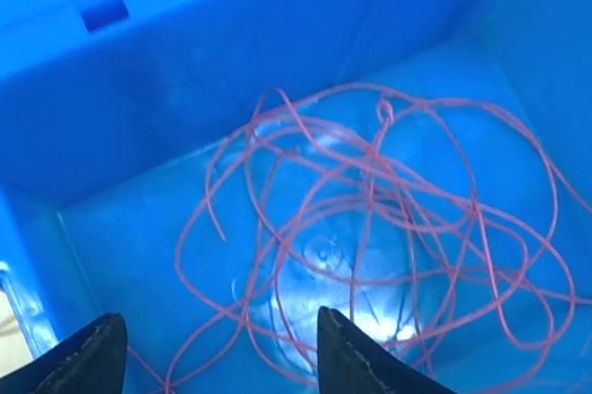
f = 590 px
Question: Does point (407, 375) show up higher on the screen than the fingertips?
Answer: no

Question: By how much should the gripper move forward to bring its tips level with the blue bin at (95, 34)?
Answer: approx. 4.9 cm

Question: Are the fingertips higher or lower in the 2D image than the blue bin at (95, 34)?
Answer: lower

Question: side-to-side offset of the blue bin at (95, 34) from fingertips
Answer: left 3.0 cm

